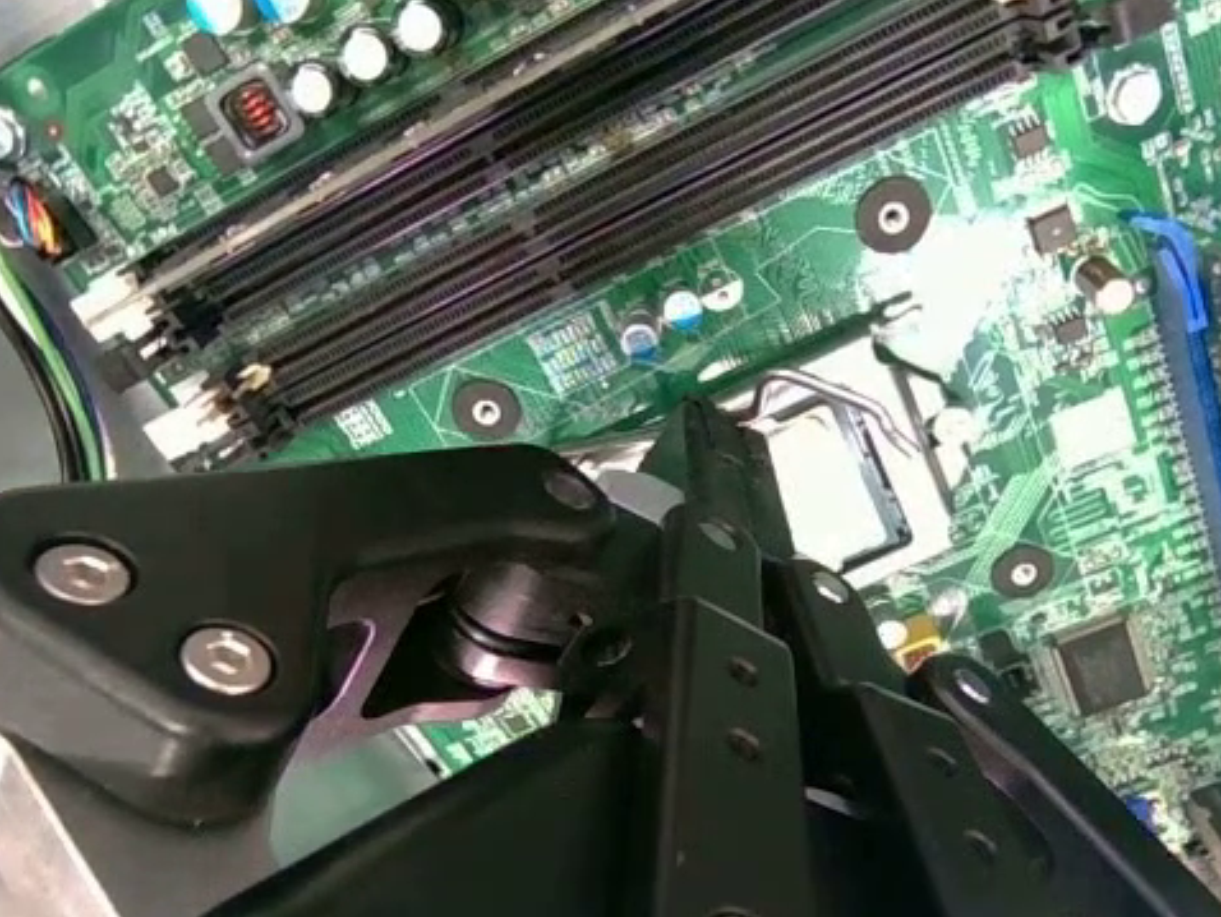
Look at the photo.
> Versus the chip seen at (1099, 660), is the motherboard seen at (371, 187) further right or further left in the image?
Left.
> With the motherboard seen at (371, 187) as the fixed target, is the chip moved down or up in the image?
Up.
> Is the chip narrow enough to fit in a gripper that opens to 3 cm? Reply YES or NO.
YES.
